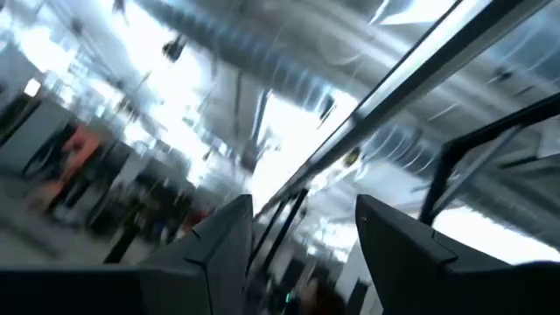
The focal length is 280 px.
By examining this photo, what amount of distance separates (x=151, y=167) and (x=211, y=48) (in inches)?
124.62

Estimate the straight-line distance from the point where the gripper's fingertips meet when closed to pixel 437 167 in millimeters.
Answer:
831

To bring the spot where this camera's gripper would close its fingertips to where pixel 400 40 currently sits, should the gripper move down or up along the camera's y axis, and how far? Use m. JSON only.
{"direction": "up", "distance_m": 0.809}

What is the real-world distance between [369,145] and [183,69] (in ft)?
7.390

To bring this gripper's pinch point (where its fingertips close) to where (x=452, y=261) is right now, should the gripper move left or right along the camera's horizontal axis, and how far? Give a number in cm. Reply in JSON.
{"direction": "right", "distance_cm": 2.6}

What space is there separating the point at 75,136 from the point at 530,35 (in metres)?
5.821

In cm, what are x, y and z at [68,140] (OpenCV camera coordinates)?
(-361.3, -33.1, 475.0)

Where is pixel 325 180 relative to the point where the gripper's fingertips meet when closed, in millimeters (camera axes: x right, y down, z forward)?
(612, 274, 3904)

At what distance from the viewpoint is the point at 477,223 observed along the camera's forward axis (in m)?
2.829

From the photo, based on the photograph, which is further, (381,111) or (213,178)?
(213,178)

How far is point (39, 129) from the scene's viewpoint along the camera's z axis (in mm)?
4646

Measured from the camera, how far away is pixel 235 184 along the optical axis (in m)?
5.039

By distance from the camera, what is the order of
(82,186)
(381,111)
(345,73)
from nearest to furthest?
1. (381,111)
2. (345,73)
3. (82,186)

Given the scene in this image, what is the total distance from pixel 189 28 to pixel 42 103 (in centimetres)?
396.4

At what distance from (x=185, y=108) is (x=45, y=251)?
2.538 meters

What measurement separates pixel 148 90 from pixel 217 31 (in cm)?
201.8

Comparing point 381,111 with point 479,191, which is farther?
point 479,191

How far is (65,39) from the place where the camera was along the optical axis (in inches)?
140.06

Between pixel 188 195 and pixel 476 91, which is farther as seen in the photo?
pixel 188 195

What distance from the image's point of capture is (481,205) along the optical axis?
2480 mm

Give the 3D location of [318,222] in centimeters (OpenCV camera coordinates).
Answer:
(58.5, 101.6, 459.6)

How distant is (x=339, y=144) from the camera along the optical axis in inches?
85.73

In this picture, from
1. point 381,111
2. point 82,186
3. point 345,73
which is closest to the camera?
point 381,111

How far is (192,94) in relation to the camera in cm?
358.5

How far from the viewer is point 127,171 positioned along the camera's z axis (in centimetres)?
484.5

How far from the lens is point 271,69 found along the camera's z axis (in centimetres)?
243.2

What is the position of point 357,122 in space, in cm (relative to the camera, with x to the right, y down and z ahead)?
(49.0, -24.1, 184.1)
